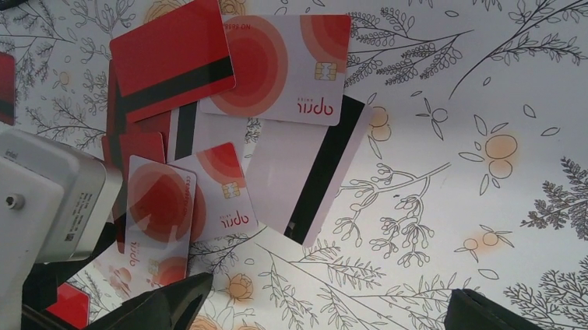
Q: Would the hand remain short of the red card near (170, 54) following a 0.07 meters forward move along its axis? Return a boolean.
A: true
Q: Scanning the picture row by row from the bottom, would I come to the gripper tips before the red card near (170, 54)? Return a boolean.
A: true
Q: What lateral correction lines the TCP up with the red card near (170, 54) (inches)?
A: left 3.4
